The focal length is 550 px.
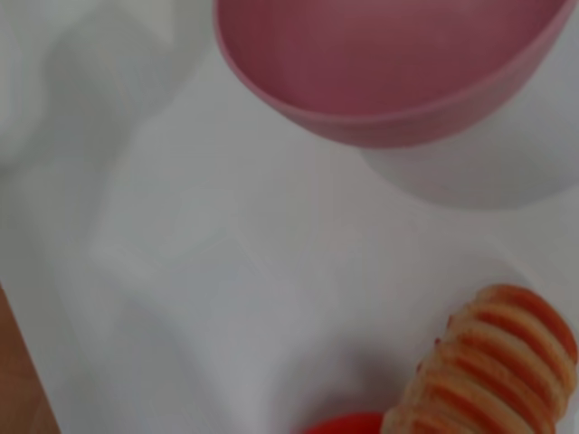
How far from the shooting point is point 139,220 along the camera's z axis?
0.330m

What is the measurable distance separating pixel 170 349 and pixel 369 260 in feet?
0.385

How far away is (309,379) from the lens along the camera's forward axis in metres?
0.274

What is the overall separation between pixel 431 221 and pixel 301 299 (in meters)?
0.079

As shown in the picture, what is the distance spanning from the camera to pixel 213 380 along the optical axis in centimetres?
28.6

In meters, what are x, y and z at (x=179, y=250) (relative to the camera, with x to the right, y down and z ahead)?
(-0.067, 0.018, 0.317)

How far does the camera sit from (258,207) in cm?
31.4

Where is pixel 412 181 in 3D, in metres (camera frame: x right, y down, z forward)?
(0.064, -0.020, 0.297)

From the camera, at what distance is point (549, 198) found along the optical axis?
0.276m

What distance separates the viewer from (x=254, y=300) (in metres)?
0.295

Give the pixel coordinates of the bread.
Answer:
[493, 363]

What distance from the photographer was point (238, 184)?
1.058ft

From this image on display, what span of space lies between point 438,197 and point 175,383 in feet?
0.558

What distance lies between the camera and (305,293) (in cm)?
28.9

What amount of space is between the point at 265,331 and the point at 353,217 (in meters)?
0.077
